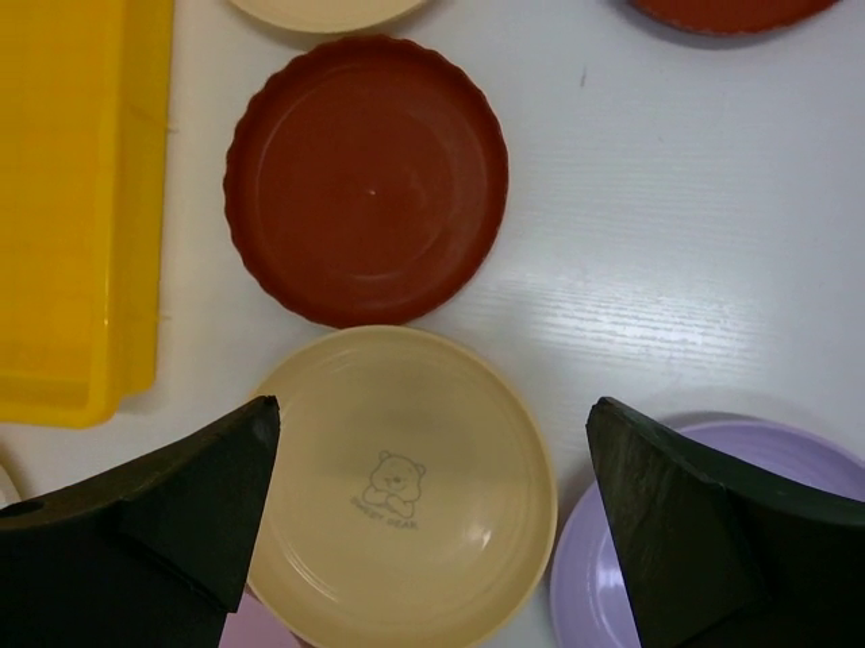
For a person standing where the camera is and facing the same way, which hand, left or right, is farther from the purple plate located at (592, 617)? left
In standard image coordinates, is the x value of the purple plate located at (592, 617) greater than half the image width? yes
